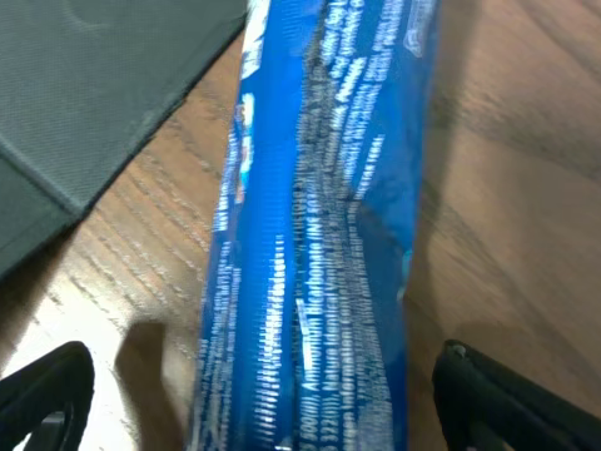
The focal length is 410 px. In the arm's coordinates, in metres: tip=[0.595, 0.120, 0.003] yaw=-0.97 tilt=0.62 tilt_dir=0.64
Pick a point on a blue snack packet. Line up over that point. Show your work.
Blue snack packet: at (302, 382)
Where the gripper would land: (257, 373)
Offset right in the image ~ 0.009 m
Offset up in the image ~ 0.004 m
Image right, in the arm's axes = (cos(yaw), sin(yaw)) = (cos(-0.97), sin(-0.97)) = (0.565, -0.825)
Image up, in the arm's axes = (-sin(yaw), cos(yaw)) = (0.825, 0.565)
Move = offset right * image right + offset up * image up = 0.009 * (0.565, -0.825) + 0.004 * (0.825, 0.565) = (0.008, -0.005) m
New position = tip + move = (0.595, 0.120) + (0.008, -0.005) = (0.603, 0.115) m
Length of the move = sqrt(0.008**2 + (-0.005)**2) = 0.009 m
Already lined up (within 0.02 m)? 0.009 < 0.02, so yes
